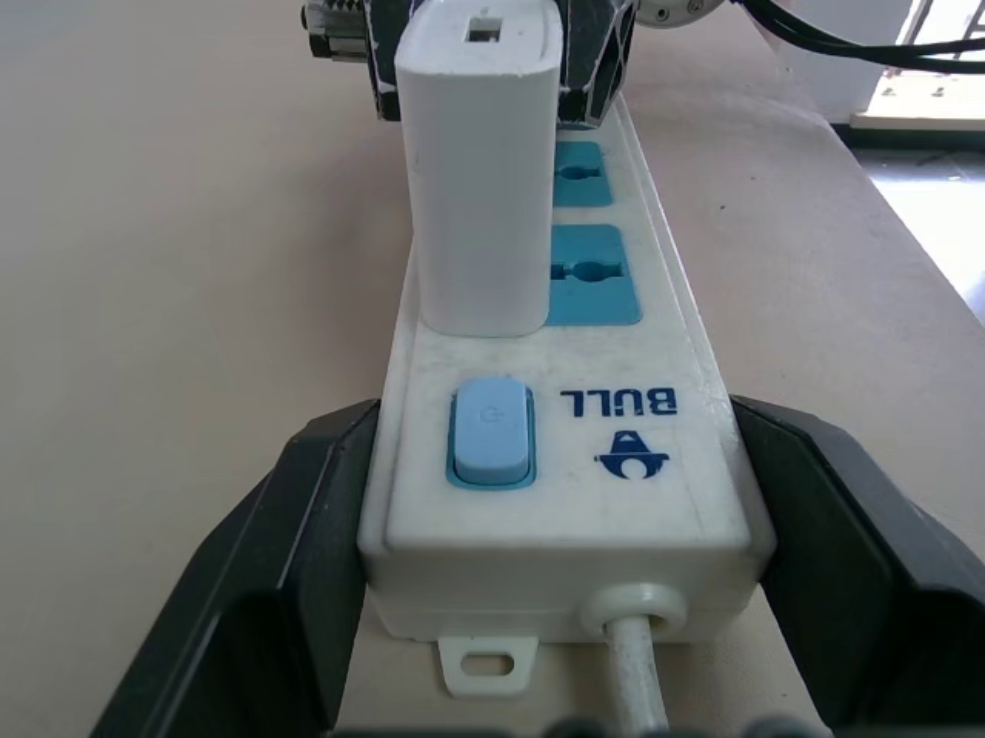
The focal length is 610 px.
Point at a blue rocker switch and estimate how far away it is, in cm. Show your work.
Pixel: (490, 434)
Endpoints: (450, 432), (533, 432)
Apparent size = 533 - 450 = 83 px
True size ≈ 1.2 cm
Depth = focal length * true size / apparent size = 610 * 1.2 / 83 = 8.8 cm
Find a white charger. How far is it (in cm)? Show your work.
Pixel: (480, 169)
Endpoints: (408, 168), (553, 168)
Apparent size = 553 - 408 = 145 px
True size ≈ 2.2 cm
Depth = focal length * true size / apparent size = 610 * 2.2 / 145 = 9.3 cm
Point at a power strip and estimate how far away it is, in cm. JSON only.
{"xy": [647, 322], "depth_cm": 11.3}
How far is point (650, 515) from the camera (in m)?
0.083
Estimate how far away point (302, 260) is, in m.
0.181
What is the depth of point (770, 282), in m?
0.178
